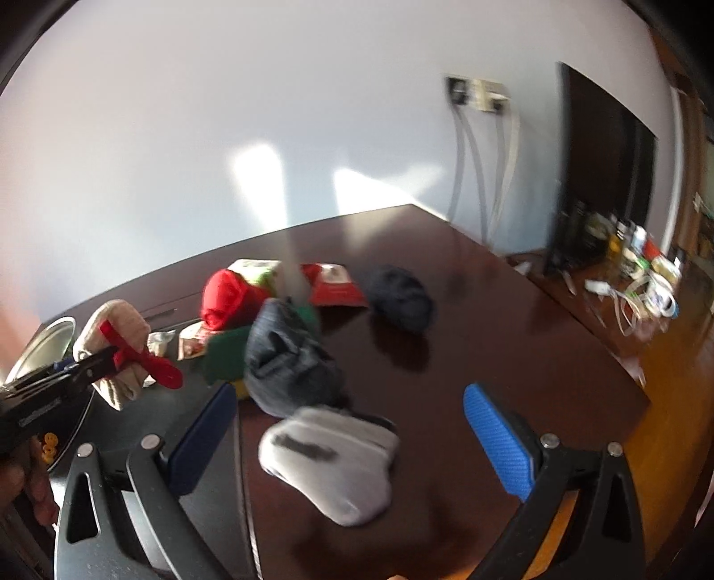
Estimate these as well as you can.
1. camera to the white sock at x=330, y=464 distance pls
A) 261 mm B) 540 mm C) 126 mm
C) 126 mm
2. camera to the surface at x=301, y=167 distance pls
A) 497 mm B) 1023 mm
A) 497 mm
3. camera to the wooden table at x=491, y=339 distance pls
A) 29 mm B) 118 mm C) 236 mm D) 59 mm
C) 236 mm
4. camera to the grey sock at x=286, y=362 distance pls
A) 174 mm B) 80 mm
A) 174 mm
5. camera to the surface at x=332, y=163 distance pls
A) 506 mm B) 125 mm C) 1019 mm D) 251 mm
A) 506 mm
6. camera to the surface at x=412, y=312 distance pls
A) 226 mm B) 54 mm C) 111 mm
A) 226 mm
